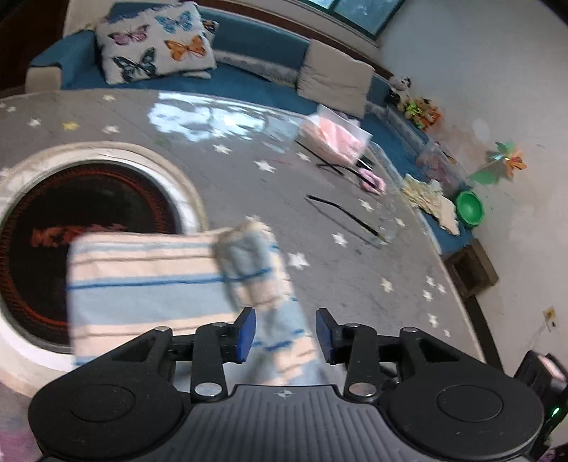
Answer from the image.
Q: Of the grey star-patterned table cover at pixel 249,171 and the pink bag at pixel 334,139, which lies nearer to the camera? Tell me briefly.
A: Going with the grey star-patterned table cover.
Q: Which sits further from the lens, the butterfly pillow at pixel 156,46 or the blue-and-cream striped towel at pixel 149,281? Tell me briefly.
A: The more distant is the butterfly pillow.
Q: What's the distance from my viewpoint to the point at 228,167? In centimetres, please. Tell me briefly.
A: Close to 36.2 cm.
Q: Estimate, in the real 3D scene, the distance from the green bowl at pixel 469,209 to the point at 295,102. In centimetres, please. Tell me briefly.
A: It's about 141.3 cm.
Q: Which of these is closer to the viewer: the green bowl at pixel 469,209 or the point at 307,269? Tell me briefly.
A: Pretty sure it's the point at 307,269.
